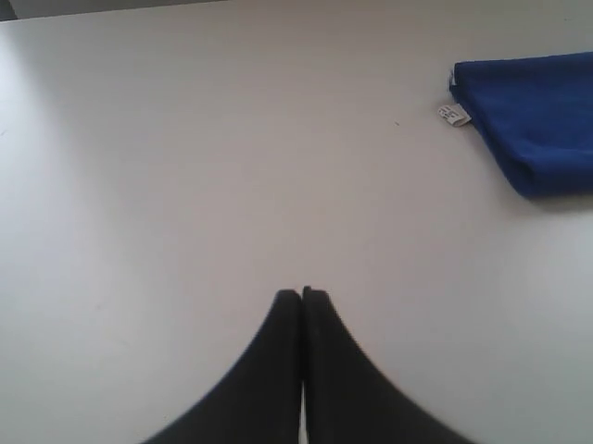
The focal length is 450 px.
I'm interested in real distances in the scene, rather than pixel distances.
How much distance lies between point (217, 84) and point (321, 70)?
0.106m

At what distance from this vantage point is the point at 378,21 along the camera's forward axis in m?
0.551

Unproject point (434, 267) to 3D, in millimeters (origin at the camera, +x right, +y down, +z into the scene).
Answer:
(83, 40, 272)

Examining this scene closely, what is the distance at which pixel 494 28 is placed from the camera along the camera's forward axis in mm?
521

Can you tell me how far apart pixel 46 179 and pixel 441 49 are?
0.397 meters

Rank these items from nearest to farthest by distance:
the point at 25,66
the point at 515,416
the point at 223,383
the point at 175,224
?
the point at 223,383, the point at 515,416, the point at 175,224, the point at 25,66

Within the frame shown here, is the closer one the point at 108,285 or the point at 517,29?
the point at 108,285

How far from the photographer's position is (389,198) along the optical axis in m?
0.318

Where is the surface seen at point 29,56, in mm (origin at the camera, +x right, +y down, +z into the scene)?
(-293, -160, 508)

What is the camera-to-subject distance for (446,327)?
0.793ft

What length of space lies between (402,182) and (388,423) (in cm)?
27.8

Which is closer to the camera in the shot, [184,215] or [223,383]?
[223,383]

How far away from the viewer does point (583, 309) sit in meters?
0.249

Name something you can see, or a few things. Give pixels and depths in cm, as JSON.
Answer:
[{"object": "towel", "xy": [538, 121], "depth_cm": 36.1}]

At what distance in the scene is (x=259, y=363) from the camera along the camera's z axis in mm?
81

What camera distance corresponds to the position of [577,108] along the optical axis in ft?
1.224

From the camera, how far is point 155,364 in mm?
230

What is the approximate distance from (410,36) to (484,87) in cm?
15.6
